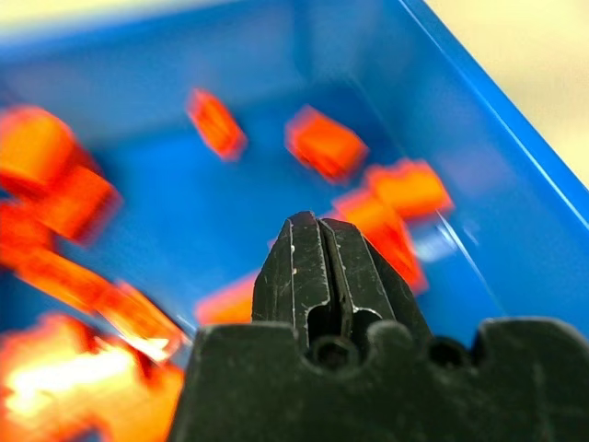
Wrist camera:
* **range to the spot at pixel (421, 15) (centimeters):** 15.1
* **the spot at pixel (306, 257) camera range (centimeters):** 7.4
* **distance from camera to the spot at pixel (325, 242) (centimeters):** 8.2
